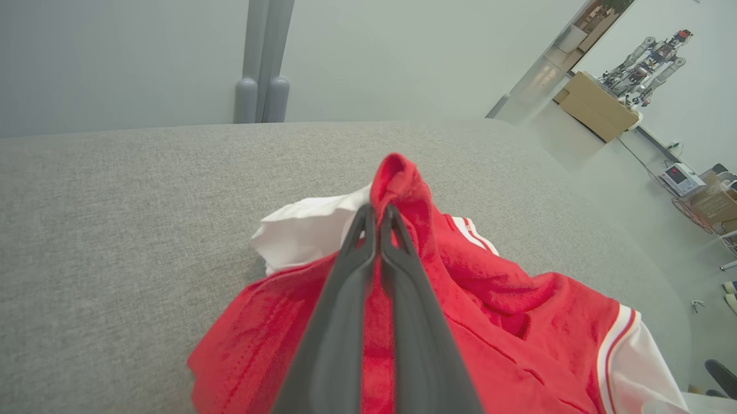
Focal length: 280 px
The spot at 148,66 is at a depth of 42.0 centimeters.
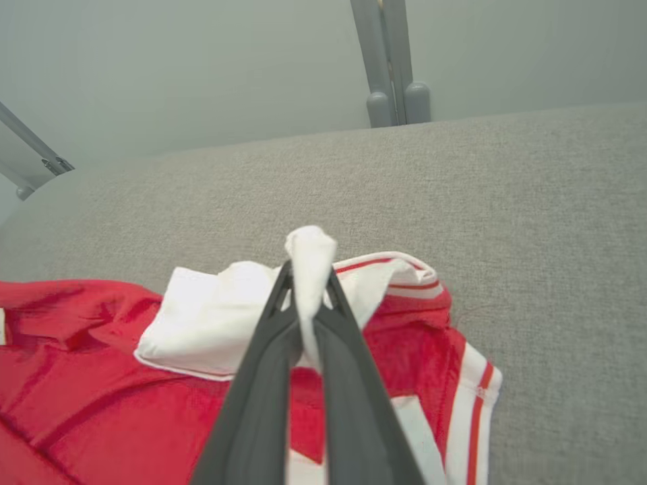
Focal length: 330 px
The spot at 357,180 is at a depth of 28.4 centimeters.
